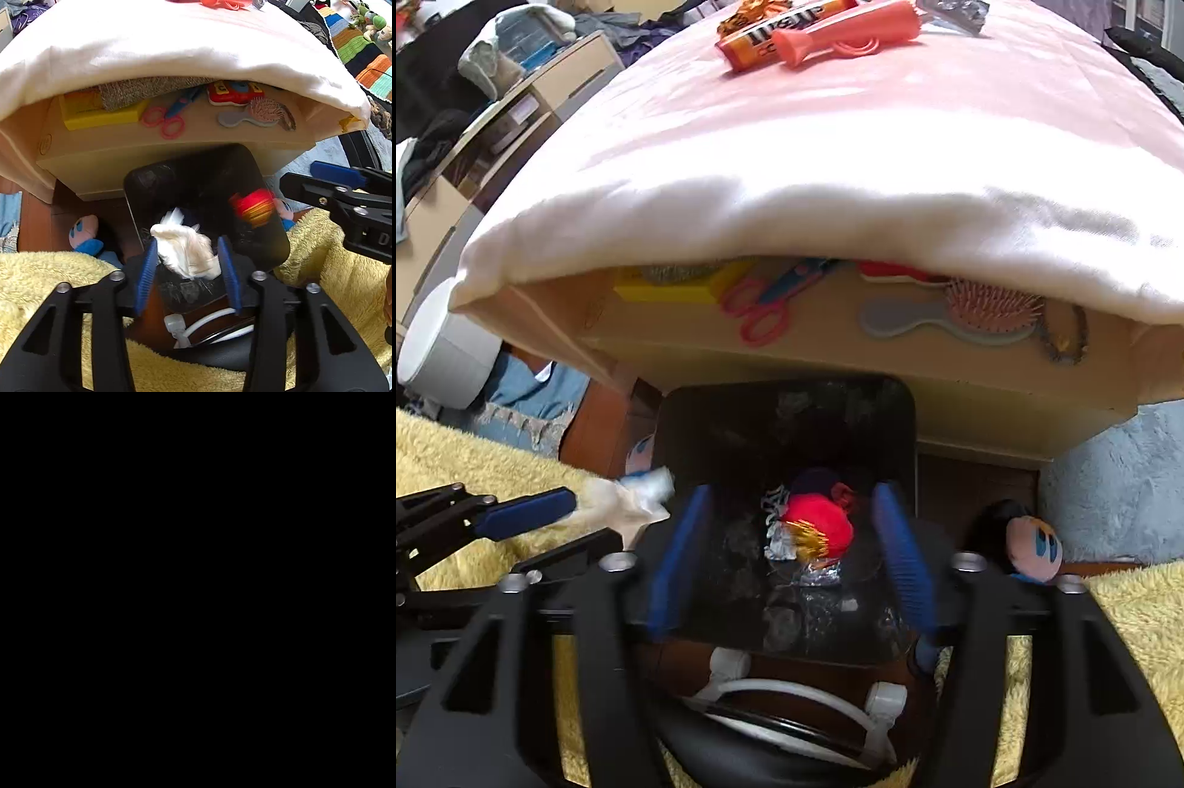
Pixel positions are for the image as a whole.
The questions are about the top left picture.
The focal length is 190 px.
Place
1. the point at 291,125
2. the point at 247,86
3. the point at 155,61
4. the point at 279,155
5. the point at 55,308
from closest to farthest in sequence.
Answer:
the point at 55,308 < the point at 155,61 < the point at 247,86 < the point at 291,125 < the point at 279,155

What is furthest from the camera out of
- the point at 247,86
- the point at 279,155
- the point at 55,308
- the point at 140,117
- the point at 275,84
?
the point at 279,155

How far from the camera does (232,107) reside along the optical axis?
283 millimetres

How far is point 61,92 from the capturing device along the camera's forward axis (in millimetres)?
97

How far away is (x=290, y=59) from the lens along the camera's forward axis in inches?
4.85

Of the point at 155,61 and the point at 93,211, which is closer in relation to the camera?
the point at 155,61

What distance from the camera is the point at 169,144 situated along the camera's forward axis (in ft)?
0.818

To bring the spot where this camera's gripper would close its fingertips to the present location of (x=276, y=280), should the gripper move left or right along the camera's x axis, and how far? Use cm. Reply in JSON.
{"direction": "right", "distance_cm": 4.2}

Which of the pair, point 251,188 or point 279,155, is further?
point 279,155

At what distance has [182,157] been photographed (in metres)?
0.253

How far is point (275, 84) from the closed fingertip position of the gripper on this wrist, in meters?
0.157

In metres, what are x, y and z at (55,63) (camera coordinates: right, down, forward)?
(-0.101, -0.097, 0.079)

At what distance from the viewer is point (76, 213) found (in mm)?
394

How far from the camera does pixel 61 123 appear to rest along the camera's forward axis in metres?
0.218

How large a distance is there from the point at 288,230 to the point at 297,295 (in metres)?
0.369

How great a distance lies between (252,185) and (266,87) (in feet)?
0.739

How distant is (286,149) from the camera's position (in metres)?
0.329

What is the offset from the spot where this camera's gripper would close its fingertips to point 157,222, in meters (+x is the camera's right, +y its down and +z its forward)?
(-0.041, -0.002, 0.089)

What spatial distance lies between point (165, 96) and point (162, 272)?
0.252 m

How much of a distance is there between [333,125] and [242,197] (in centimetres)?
22.5

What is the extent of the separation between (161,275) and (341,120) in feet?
1.189

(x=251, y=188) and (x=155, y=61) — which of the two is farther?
(x=251, y=188)

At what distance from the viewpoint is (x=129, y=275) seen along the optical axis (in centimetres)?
8.0

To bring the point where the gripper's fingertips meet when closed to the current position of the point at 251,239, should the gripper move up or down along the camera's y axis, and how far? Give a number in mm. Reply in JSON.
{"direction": "down", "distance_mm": 25}

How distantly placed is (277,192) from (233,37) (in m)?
0.493

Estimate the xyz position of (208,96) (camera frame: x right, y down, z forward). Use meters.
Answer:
(0.021, -0.166, 0.279)

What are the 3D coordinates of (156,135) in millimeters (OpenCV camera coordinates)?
(-54, -83, 244)
